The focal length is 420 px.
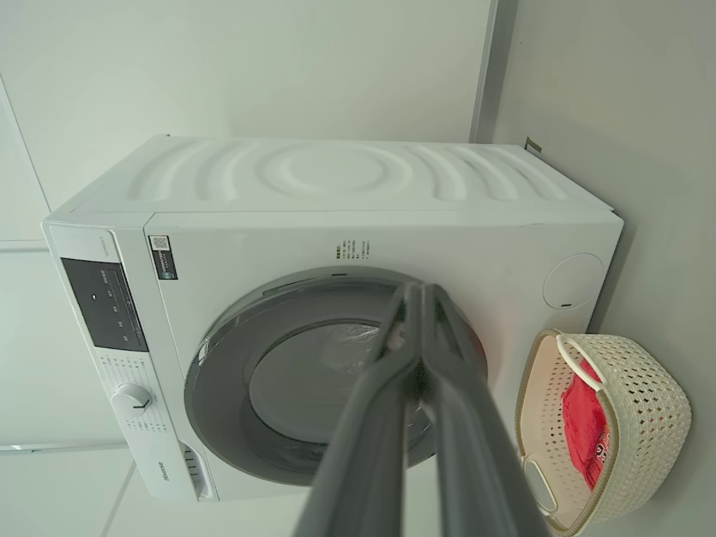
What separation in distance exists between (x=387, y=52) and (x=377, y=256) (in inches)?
24.49

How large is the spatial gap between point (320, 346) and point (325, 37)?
0.695 meters

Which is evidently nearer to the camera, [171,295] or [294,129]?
[171,295]

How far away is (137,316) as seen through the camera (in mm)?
602

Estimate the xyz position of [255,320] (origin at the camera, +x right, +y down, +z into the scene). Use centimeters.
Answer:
(-13.0, 6.7, 55.3)

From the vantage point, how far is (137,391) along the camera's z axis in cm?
67.1

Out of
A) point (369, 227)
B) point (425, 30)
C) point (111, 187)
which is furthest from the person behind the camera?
point (425, 30)

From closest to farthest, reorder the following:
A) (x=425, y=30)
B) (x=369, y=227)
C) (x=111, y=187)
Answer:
(x=369, y=227) < (x=111, y=187) < (x=425, y=30)

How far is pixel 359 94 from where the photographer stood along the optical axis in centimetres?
101.0

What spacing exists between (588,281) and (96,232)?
0.653m

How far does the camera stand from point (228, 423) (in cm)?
64.7

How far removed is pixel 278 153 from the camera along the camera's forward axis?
0.753m

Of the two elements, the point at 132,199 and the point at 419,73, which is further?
the point at 419,73

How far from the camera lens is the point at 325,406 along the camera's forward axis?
691 mm

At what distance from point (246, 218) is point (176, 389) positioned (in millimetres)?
305

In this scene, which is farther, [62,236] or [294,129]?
[294,129]

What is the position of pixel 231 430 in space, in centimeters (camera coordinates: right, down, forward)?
(-19.4, 24.7, 65.4)

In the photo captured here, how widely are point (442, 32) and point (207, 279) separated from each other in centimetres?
76.5

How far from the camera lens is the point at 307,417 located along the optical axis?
69.8 cm

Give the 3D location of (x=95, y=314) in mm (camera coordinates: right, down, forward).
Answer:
(-357, 64, 608)

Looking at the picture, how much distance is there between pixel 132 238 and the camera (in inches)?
21.31

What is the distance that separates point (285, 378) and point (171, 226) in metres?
0.268

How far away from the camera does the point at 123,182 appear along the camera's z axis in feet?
2.156
